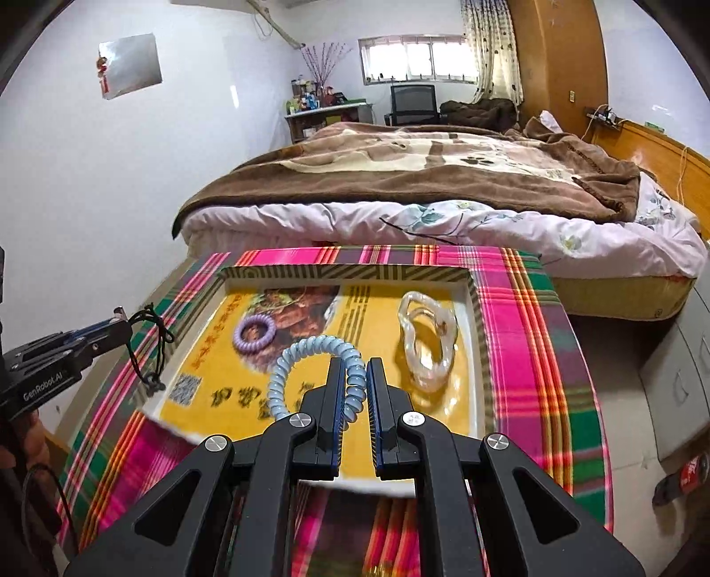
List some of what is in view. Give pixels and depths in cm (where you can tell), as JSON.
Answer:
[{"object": "grey drawer cabinet", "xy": [679, 382]}, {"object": "black cord necklace", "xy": [151, 355]}, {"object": "plaid cloth", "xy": [524, 355], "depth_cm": 22.7}, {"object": "light blue spiral hair tie", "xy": [306, 351]}, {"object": "purple spiral hair tie", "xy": [255, 333]}, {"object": "brown blanket", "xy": [422, 178], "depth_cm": 75.1}]

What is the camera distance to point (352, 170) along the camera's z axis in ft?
2.84

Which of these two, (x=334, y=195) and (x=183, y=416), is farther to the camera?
(x=334, y=195)

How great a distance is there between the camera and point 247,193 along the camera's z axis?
0.74 m

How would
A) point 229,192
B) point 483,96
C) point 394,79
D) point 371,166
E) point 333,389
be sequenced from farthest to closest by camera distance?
1. point 394,79
2. point 483,96
3. point 371,166
4. point 229,192
5. point 333,389

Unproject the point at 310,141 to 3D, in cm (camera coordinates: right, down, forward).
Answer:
(-18.7, -69.2, 106.0)

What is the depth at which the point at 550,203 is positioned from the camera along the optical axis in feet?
1.94

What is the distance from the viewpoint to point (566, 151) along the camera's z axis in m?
0.98

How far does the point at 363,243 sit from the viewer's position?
62.8 centimetres

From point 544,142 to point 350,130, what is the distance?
1257 mm

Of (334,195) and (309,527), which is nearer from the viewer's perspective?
(309,527)

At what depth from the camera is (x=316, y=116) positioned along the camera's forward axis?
88.13 inches

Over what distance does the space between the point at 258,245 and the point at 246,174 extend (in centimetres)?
31.7

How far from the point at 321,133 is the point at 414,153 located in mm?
823

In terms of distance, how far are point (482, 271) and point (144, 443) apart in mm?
452

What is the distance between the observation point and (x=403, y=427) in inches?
2.82

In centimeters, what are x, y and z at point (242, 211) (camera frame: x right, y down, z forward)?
(-31.3, -24.5, 70.5)

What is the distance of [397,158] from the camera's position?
937 millimetres
